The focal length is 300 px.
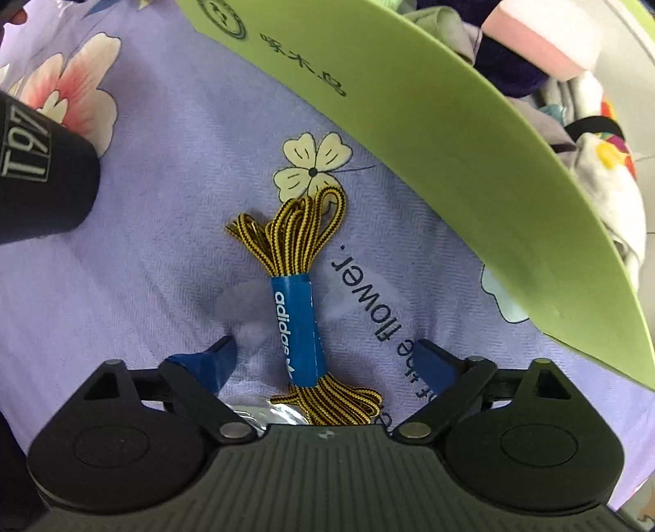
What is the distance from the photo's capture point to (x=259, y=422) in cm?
13.9

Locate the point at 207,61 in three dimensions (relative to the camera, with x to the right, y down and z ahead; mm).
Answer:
(-63, -108, 124)

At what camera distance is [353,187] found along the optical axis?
5.15 inches

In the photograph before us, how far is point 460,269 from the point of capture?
0.431ft

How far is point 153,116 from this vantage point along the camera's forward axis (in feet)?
0.416

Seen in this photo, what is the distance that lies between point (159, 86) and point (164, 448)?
0.543ft

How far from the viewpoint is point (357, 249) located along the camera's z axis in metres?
0.133

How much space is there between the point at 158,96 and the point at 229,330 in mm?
129

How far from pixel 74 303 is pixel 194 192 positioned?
0.344 feet

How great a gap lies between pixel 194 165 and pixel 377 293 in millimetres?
104

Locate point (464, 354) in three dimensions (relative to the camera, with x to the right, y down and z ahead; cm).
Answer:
(6.6, 4.2, 13.4)

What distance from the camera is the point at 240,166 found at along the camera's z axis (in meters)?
0.130

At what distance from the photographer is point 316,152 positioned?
130mm

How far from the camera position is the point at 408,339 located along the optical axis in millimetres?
135

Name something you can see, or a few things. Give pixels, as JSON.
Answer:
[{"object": "green box", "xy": [450, 164]}, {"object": "black cylinder", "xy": [41, 180]}]
